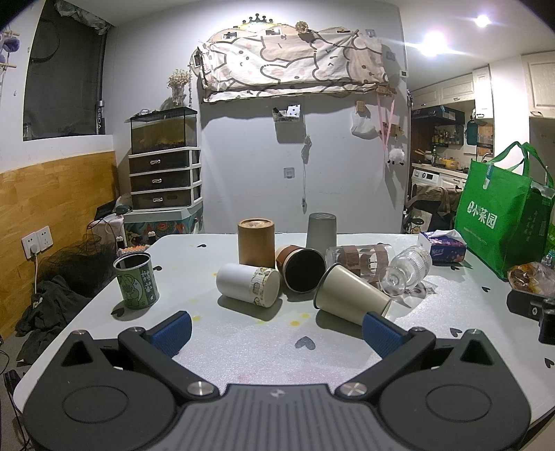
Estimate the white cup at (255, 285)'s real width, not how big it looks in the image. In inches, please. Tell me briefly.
The white cup at (255, 285) has a width of 2.2 inches.
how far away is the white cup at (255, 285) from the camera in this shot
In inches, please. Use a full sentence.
The white cup at (255, 285) lies at roughly 15.5 inches from the camera.
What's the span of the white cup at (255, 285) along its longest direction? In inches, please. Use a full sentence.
Measured along its longest side, the white cup at (255, 285) is about 4.2 inches.
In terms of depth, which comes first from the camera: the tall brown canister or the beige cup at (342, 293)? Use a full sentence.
Between the tall brown canister and the beige cup at (342, 293), the one that comes first in depth is the beige cup.
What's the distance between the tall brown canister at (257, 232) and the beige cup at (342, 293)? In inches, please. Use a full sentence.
Between the tall brown canister at (257, 232) and the beige cup at (342, 293), the distance is 7.0 inches.
